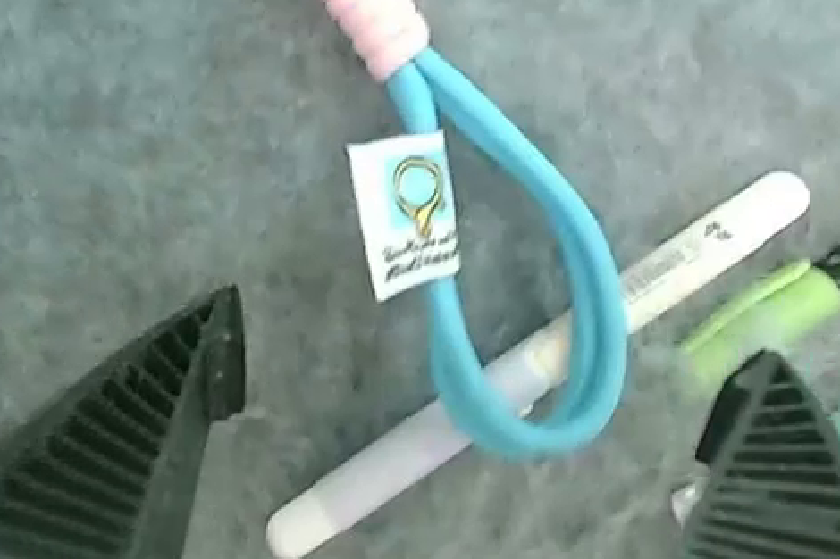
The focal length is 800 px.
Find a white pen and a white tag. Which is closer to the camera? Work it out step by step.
White pen: at (737, 227), depth ≈ 17.9 cm
White tag: at (404, 190), depth ≈ 15.5 cm
Comparison: 15.5 < 17.9
Closer to the camera: white tag
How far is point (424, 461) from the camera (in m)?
0.182
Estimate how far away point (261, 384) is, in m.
0.181
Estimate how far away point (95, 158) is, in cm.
16.7
